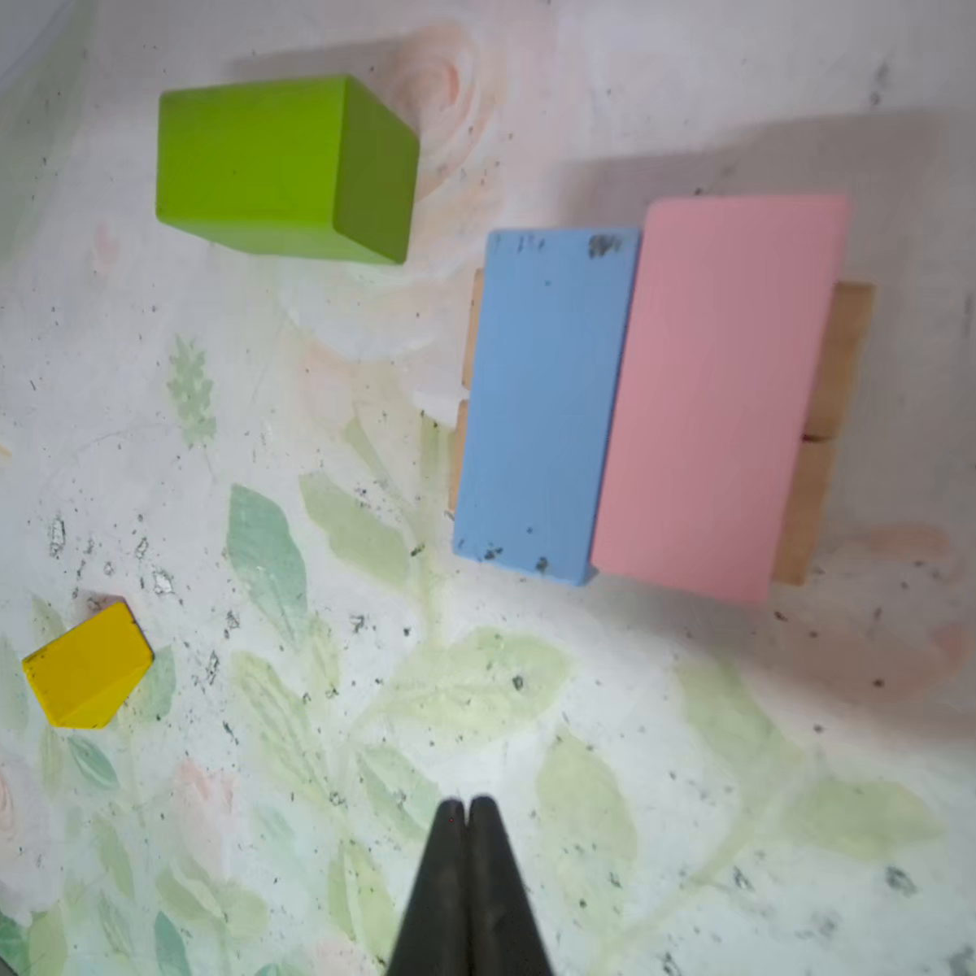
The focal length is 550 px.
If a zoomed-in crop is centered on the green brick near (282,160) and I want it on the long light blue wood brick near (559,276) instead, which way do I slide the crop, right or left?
right
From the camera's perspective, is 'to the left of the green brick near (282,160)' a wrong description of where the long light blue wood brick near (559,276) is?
yes
